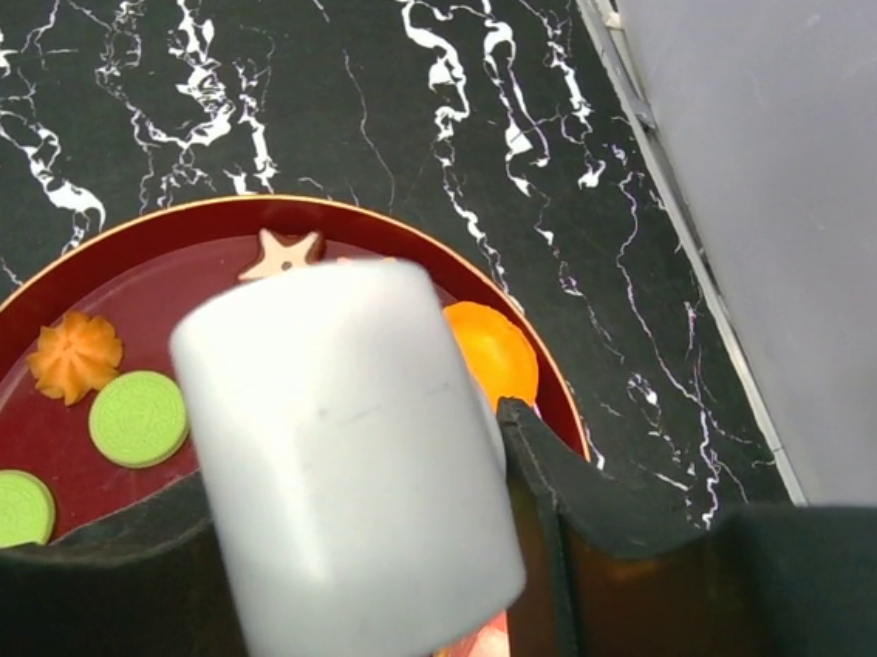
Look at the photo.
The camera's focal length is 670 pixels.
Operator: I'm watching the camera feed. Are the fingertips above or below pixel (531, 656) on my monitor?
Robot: above
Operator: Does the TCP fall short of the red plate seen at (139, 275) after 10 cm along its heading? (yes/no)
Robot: yes
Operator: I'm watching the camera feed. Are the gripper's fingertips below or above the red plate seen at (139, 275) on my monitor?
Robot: below
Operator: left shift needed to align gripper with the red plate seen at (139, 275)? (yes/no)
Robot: yes
